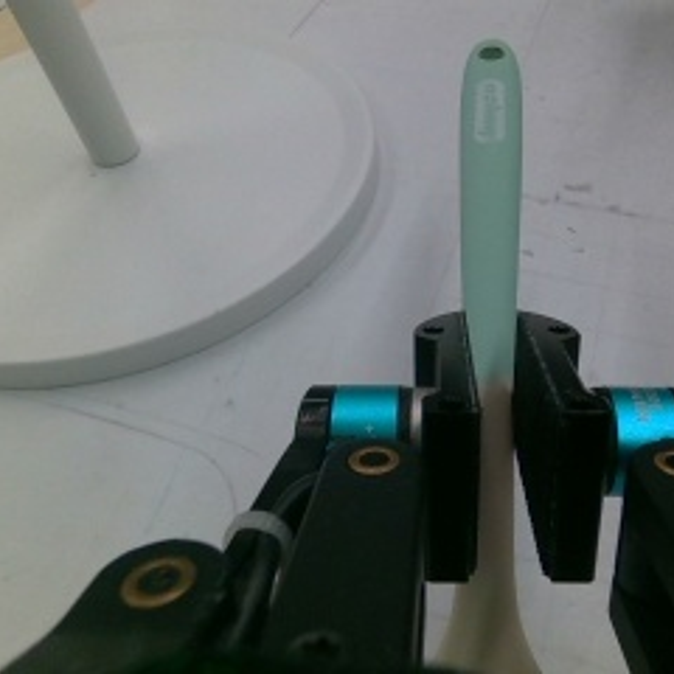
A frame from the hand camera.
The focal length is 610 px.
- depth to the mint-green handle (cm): 12.9
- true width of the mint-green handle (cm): 1.0
